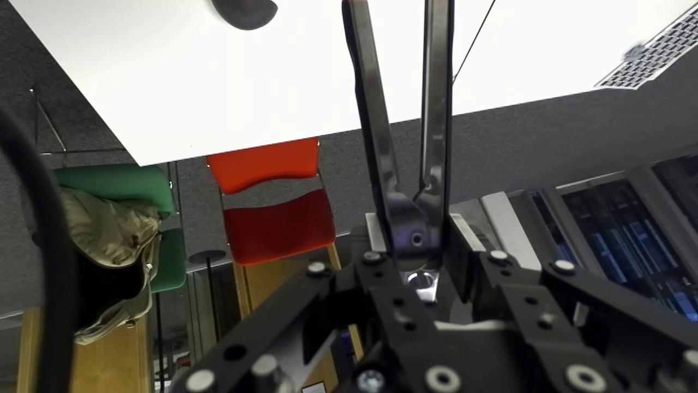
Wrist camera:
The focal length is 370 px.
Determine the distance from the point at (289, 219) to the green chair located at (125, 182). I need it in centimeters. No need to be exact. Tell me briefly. Roughly 68 cm.
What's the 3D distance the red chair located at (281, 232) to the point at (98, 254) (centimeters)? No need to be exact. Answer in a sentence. It comes to 70 cm.
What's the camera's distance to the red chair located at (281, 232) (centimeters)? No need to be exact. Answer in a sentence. It's roughly 171 cm from the lens.
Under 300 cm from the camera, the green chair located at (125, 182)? Yes
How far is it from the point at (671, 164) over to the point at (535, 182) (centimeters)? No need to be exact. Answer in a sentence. I'd say 225 cm.
